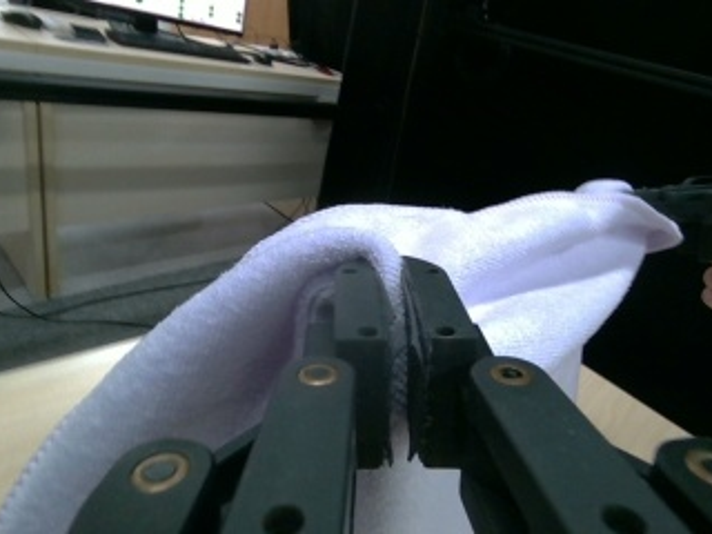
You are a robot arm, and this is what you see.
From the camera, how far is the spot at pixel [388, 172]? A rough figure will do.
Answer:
1567 mm
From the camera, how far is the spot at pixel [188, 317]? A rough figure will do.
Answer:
102 mm
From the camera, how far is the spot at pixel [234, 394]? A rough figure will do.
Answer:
110 mm
